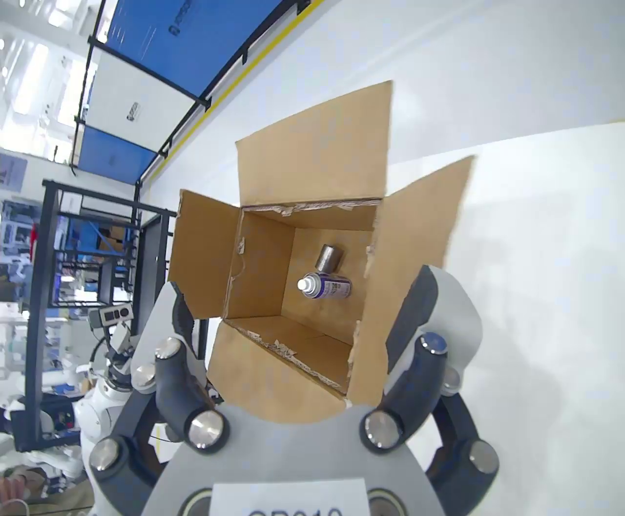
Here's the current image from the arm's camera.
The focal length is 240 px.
- depth to the spot at pixel [301, 381]: 12.1 inches.
- foreground pick, the spot at pixel [213, 295] vs the spot at pixel [505, 85]: The spot at pixel [213, 295].
- the spot at pixel [393, 26] distance from viewpoint: 45.2 inches.
- depth at the spot at pixel [487, 450]: 2.5 inches.
- camera depth of the spot at pixel [534, 157]: 11.5 inches.
